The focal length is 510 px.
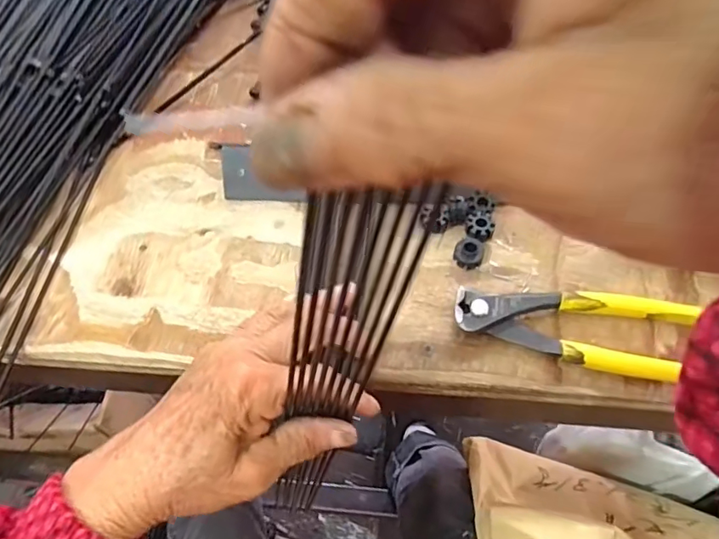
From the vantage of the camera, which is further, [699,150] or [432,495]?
[432,495]

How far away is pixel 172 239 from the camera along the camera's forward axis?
0.35 meters

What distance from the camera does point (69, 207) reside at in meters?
0.36

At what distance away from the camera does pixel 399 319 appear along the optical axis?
0.31 metres

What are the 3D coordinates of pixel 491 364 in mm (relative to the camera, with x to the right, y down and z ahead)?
(75, 54, 289)

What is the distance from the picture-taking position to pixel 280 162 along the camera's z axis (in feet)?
0.28

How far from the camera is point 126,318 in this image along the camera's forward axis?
0.31 meters

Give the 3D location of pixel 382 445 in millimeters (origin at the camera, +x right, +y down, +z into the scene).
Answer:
(48, 359, 1035)

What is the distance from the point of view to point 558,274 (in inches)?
12.77

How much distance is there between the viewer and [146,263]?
34.0 centimetres

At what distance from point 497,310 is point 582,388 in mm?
62

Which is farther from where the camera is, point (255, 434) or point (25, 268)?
point (25, 268)

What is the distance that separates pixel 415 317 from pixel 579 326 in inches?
3.79

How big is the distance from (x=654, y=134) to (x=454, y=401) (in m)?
1.06

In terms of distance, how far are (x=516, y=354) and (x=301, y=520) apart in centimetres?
82.5

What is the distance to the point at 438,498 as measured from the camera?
1.722 ft

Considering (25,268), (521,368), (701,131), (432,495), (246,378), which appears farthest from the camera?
(432,495)

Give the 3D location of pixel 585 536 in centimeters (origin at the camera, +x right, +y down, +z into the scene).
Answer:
(14.7, 17.4, 33.1)

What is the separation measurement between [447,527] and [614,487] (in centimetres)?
19.0

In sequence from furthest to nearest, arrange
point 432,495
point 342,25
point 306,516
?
1. point 306,516
2. point 432,495
3. point 342,25

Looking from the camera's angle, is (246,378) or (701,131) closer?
(701,131)

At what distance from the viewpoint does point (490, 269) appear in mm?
328

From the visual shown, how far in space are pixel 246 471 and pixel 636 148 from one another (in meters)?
0.22
